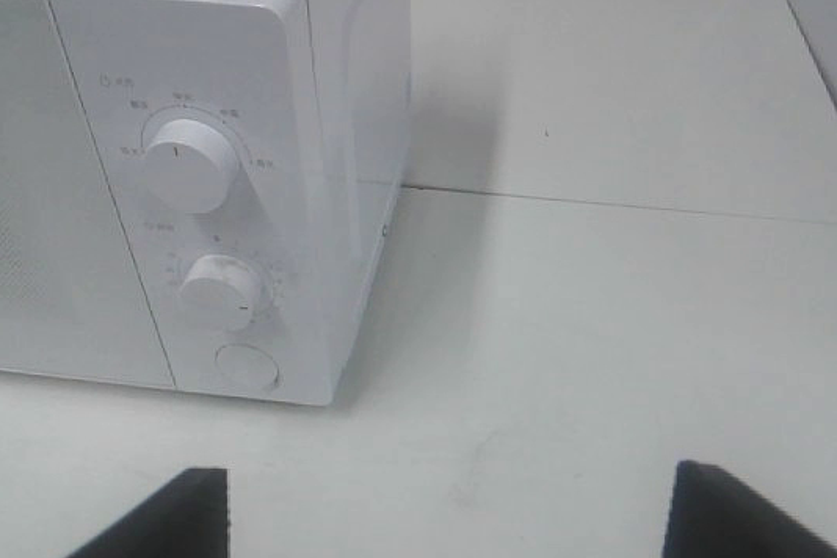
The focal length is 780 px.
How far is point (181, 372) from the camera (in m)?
0.440
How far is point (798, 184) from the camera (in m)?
0.639
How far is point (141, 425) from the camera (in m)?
0.455
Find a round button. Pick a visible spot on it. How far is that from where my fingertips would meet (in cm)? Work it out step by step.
Where the fingertips would meet: at (450, 521), depth: about 12.0 cm
Round button: at (246, 365), depth: about 42.9 cm
Forward = object depth - fingertip depth = 42.9 - 12.0 = 30.9 cm
Right of the fingertips: about -11.1 cm
Down from the fingertips: about -0.5 cm
Straight-line distance = sqrt(forward^2 + right^2 + down^2) = sqrt(30.9^2 + (-11.1)^2 + (-0.5)^2) = 32.8 cm
